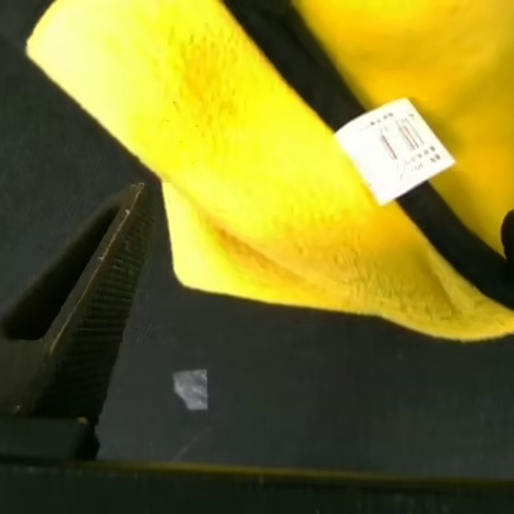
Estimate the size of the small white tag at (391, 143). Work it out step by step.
Real span ~ 2.7 cm
Edge pixels: (370, 111), (417, 183)
Span in pixels = sqrt((417 - 370)**2 + (183 - 111)**2) = 86 px
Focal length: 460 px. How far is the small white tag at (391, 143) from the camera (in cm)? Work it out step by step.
Distance = focal length * real span / span in pixels = 460 * 2.7 / 86 = 14.4 cm
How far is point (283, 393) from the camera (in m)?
0.228
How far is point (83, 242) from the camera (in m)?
0.097
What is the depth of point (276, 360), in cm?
21.9
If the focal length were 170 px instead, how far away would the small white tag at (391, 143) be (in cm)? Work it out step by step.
Distance = focal length * real span / span in pixels = 170 * 2.7 / 86 = 5.3 cm
